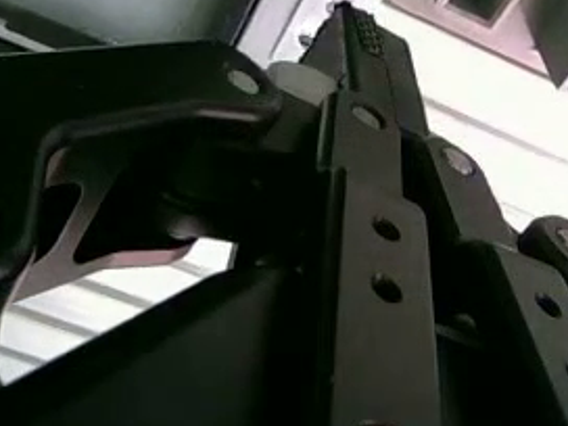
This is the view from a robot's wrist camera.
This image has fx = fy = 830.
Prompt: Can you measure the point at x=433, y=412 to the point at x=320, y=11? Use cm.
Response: 14cm

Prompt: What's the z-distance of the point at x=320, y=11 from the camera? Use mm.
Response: 196mm

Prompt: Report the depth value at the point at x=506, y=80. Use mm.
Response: 401mm

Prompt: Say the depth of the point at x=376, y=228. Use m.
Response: 0.10m

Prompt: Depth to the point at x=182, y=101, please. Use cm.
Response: 10cm

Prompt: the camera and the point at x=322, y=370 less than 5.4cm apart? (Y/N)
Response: N

